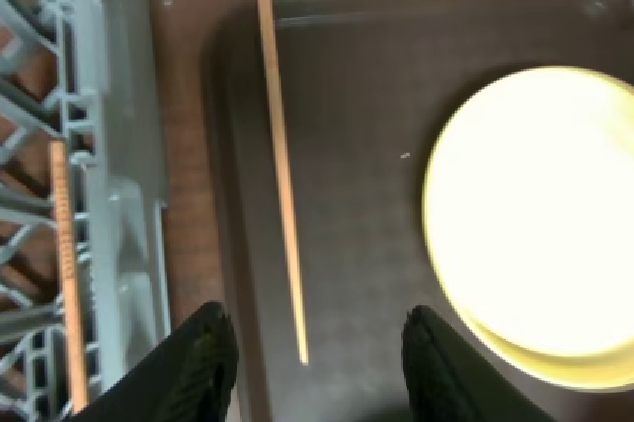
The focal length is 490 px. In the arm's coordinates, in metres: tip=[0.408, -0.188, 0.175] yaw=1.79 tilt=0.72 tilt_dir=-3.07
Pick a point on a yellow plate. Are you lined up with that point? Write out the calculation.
Yellow plate: at (579, 238)
Spot straight below the gripper: (272, 298)
Error right in the picture: about 0.184 m
Error up in the picture: about 0.036 m
Picture right, in the arm's axes = (cos(yaw), sin(yaw)) = (cos(1.79), sin(1.79)) = (-0.217, 0.976)
Picture up, in the arm's axes = (-sin(yaw), cos(yaw)) = (-0.976, -0.217)
Move = error right * picture right + error up * picture up = 0.184 * (-0.217, 0.976) + 0.036 * (-0.976, -0.217) = (-0.075, 0.172) m
Target = tip + move = (0.408, -0.188) + (-0.075, 0.172) = (0.333, -0.016) m
Distance to move = sqrt((-0.075)^2 + 0.172^2) = 0.188 m
Lined up (within 0.02 m)? 0.188 >= 0.02, so no
